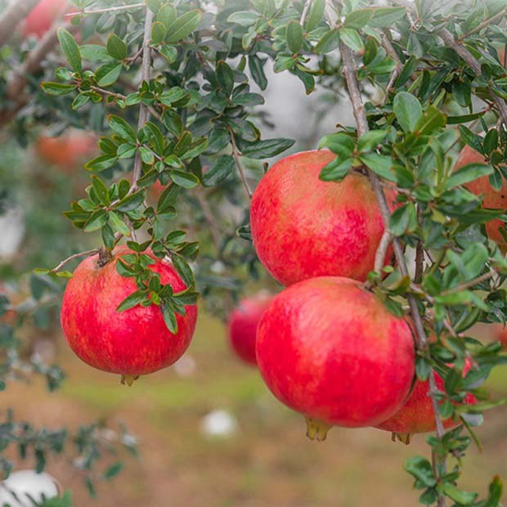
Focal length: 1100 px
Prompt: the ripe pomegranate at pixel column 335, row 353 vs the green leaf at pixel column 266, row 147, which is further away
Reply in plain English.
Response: The green leaf is the farther one.

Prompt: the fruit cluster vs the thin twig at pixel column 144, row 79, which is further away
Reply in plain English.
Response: The thin twig is the farther one.

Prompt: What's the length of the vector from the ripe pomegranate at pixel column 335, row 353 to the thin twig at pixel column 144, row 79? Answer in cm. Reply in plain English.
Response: About 23.7 cm.

